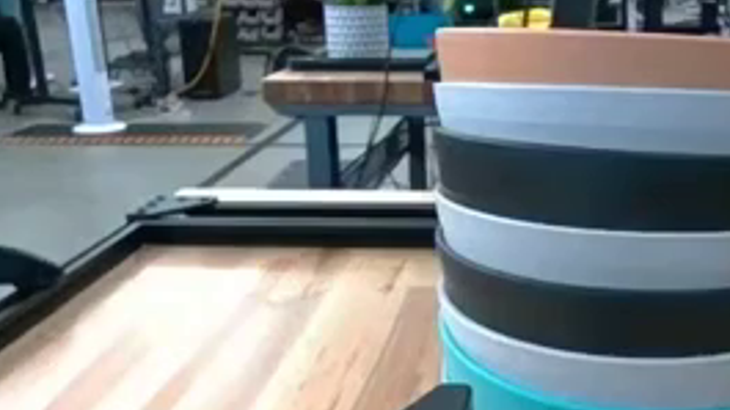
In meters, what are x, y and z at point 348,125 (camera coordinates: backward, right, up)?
(-2.164, -0.027, 0.185)

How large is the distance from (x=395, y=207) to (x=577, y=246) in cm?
57.8

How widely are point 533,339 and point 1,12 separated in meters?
6.35

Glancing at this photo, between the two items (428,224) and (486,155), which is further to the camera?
(428,224)

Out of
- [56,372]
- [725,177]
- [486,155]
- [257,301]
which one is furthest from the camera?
[257,301]

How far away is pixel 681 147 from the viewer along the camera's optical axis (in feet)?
0.76

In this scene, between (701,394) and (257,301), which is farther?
(257,301)

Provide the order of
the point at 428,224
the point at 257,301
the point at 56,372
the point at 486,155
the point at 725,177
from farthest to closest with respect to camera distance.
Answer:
the point at 428,224
the point at 257,301
the point at 56,372
the point at 486,155
the point at 725,177

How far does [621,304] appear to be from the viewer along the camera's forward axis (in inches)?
9.59

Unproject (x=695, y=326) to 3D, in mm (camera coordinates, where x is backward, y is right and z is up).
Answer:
(-242, 94, -34)

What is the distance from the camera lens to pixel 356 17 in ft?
6.71

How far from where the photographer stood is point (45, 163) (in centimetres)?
518.2

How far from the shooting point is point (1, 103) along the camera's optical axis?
6.77 m

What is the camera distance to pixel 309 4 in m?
5.76

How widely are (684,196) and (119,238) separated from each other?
2.081 ft

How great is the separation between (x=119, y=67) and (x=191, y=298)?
19.338ft

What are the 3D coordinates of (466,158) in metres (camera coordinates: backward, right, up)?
(-0.268, 0.031, 0.014)

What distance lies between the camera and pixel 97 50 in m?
5.74

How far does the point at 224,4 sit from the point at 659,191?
5.83 m

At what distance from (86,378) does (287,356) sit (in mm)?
118

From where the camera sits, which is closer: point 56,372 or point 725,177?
point 725,177

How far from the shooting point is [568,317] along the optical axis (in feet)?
0.82

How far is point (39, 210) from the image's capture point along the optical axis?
434.1cm
